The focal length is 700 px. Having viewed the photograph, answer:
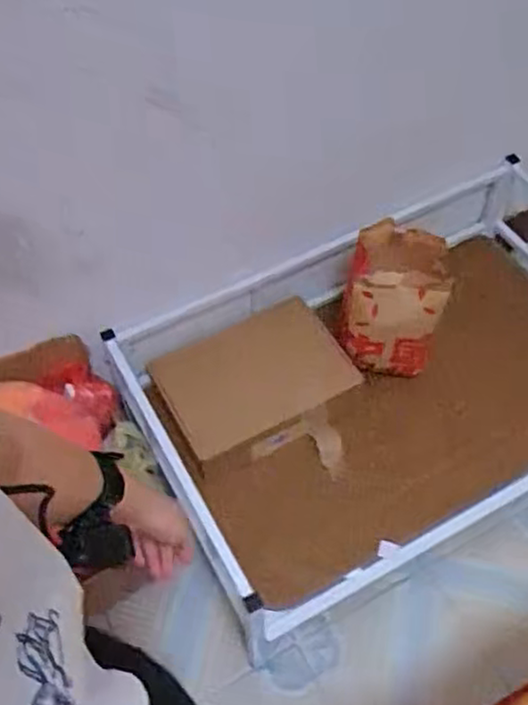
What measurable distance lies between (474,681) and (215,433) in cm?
84.5

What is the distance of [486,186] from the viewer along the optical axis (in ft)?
4.538

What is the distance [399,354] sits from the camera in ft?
4.197

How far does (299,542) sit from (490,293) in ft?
2.026

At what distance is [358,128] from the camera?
1.044 metres

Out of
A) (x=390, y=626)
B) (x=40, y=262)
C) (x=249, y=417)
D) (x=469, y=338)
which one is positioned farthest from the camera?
(x=249, y=417)

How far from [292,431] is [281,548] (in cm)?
22.5

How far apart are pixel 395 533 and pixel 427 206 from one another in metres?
0.612

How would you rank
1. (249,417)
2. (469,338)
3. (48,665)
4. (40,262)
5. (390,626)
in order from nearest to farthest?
(48,665)
(40,262)
(390,626)
(469,338)
(249,417)

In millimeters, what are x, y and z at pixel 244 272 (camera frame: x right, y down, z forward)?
(-35, -143, 1266)

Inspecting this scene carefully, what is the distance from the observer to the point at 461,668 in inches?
49.42

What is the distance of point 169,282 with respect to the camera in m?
1.233

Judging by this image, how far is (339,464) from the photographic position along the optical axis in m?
1.305

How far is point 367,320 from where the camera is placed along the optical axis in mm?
1240

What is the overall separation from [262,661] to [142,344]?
2.005ft

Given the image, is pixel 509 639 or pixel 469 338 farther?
pixel 469 338

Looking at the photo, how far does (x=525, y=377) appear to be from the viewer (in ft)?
4.555

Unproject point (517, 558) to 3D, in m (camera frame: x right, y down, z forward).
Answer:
(0.484, 0.393, 1.339)

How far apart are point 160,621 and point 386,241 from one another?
78.2 cm

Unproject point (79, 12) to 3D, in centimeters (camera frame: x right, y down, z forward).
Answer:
(-19.2, -35.4, 74.3)

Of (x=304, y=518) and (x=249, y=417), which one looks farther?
(x=249, y=417)

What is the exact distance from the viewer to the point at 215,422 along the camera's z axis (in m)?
1.803
